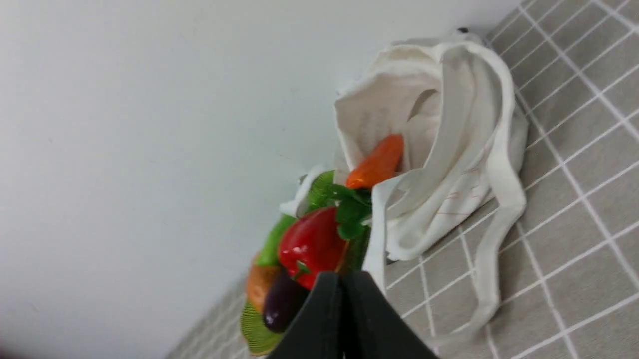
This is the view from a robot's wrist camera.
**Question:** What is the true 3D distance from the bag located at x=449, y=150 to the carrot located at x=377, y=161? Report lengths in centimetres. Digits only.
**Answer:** 11.4

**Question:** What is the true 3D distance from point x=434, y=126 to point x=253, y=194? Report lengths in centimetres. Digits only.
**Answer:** 29.5

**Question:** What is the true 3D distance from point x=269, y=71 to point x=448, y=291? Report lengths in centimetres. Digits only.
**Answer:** 34.2

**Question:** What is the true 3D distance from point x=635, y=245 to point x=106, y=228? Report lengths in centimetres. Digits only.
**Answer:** 68.5

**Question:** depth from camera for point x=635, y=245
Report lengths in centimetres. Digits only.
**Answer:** 27.6

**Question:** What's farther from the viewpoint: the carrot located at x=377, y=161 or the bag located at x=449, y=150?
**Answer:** carrot

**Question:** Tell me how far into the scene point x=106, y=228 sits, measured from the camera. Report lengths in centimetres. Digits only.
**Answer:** 71.4

